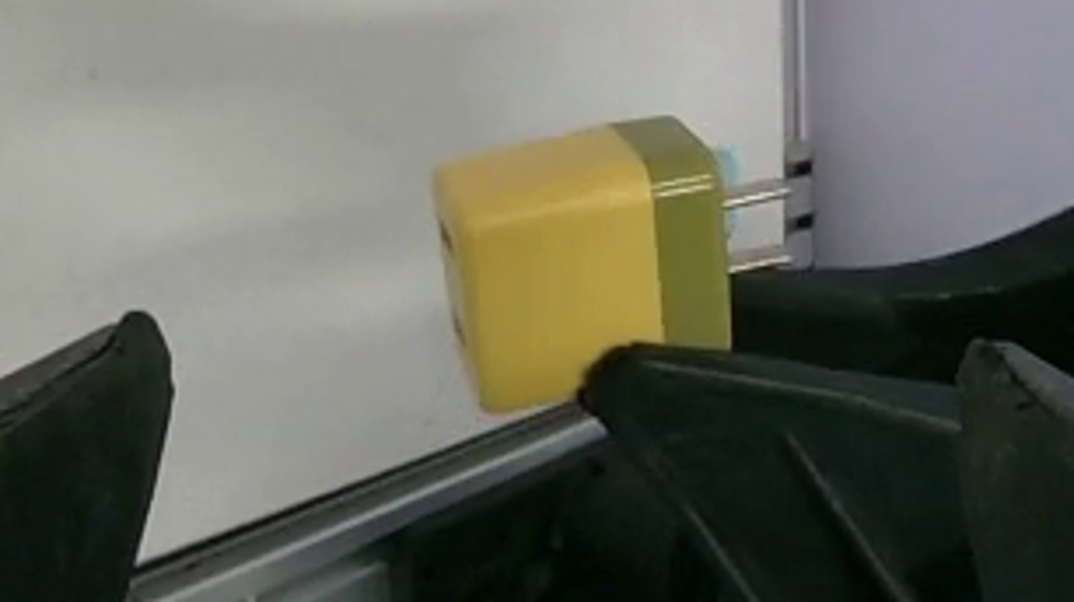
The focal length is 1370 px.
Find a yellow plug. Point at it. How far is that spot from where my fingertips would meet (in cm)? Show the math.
Where the fingertips would meet: at (559, 364), depth ≈ 14.9 cm
Yellow plug: at (585, 243), depth ≈ 22.0 cm
Forward = object depth - fingertip depth = 22.0 - 14.9 = 7.1 cm
Right of the fingertips ≈ 0.1 cm
Down from the fingertips ≈ -1.1 cm
Straight-line distance = √(forward² + right² + down²) = √(7.1² + 0.1² + (-1.1)²) = 7.2 cm
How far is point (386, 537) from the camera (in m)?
0.470
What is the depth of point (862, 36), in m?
0.759
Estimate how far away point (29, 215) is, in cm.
35.2
